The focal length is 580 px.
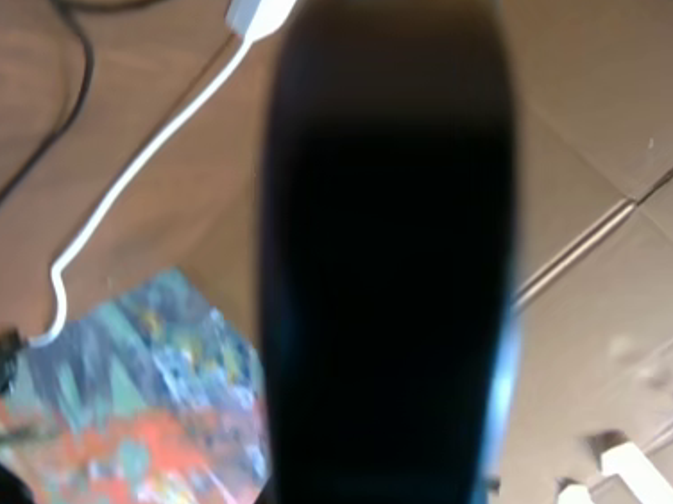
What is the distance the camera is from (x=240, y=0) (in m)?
0.433

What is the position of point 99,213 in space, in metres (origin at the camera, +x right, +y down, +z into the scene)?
(-0.227, -0.037, 0.555)

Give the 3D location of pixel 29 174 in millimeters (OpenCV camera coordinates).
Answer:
(-213, -54, 403)

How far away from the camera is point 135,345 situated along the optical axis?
1103 millimetres

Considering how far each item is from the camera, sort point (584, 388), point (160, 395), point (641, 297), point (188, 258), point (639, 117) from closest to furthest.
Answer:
1. point (639, 117)
2. point (641, 297)
3. point (584, 388)
4. point (188, 258)
5. point (160, 395)

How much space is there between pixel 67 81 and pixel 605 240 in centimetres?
73.5

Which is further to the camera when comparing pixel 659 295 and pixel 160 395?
pixel 160 395

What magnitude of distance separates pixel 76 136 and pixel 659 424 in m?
0.888

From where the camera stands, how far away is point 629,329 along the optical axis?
2.804 feet

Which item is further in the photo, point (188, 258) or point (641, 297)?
point (188, 258)

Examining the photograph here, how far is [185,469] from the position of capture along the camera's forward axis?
1.143 m

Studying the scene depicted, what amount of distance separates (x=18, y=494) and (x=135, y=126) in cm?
31.4

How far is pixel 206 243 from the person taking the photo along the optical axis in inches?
39.55

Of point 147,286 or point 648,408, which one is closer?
point 648,408

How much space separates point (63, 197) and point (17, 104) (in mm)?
152

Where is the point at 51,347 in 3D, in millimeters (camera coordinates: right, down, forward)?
(-564, 189, 1149)

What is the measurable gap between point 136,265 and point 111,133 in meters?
0.392

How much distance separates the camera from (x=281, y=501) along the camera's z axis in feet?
0.217

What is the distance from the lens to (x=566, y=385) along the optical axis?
0.901m

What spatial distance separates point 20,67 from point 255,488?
0.974 m

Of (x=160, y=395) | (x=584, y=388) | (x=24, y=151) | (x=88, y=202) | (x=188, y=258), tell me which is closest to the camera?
(x=24, y=151)

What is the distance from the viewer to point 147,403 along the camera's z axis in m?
1.129

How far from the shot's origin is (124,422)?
1.155 metres
